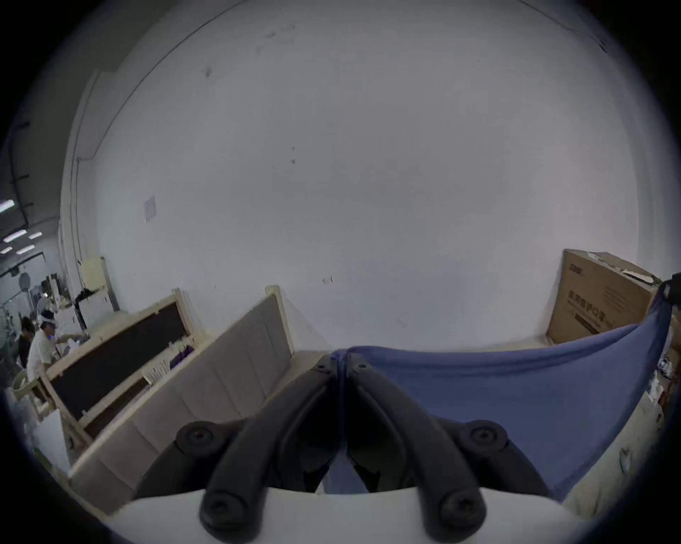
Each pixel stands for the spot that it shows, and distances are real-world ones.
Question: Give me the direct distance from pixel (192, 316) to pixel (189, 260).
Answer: 43.4 centimetres

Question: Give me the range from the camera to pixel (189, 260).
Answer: 104.9 centimetres

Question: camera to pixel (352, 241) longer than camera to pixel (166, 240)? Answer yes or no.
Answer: no

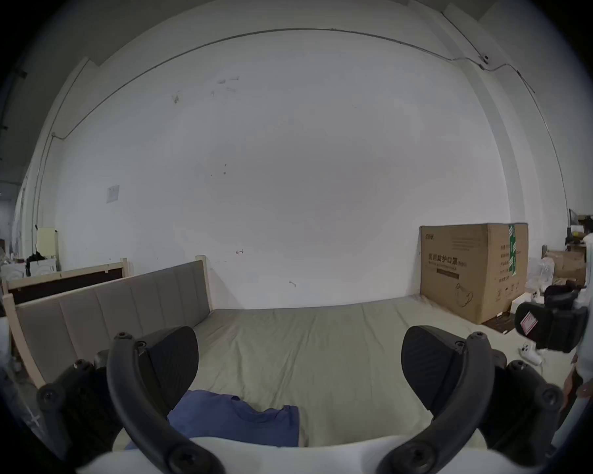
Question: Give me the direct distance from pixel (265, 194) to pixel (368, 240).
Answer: 72.5 centimetres

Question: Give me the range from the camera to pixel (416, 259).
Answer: 114.0 centimetres

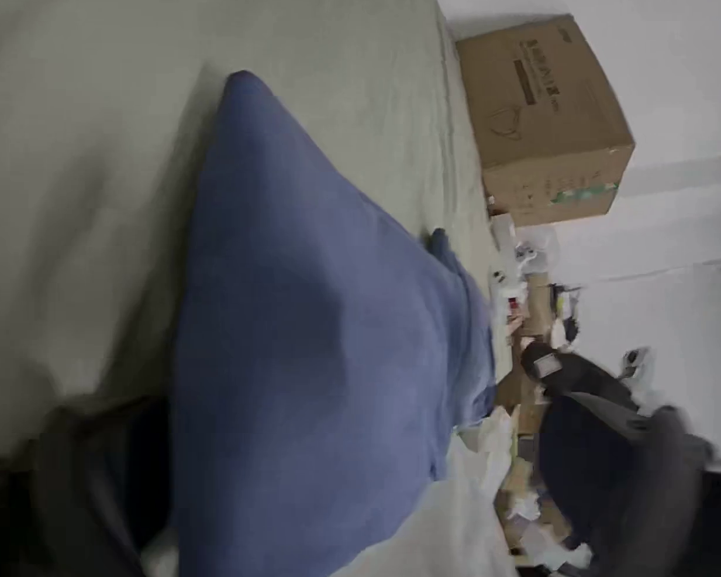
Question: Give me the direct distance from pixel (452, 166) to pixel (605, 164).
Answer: 69.3 centimetres

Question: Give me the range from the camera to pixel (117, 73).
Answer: 6.6 centimetres

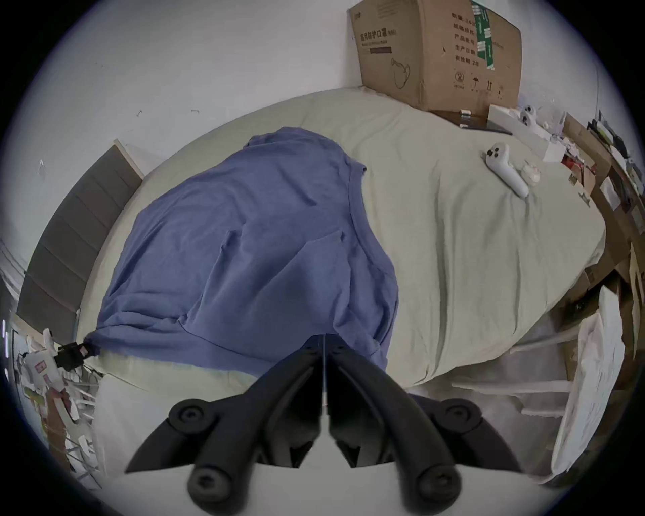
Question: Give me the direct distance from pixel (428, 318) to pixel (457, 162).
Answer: 29.4 centimetres

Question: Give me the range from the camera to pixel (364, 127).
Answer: 37.3 centimetres

